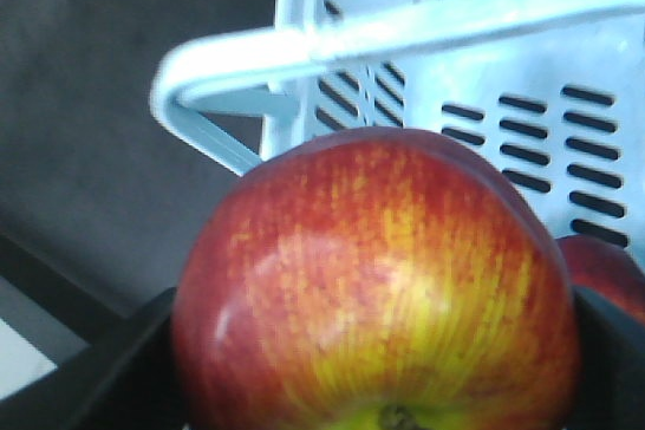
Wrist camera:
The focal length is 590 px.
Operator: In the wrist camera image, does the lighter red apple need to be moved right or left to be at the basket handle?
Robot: left
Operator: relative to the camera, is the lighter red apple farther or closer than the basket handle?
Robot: closer
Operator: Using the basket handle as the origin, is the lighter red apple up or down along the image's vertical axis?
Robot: down
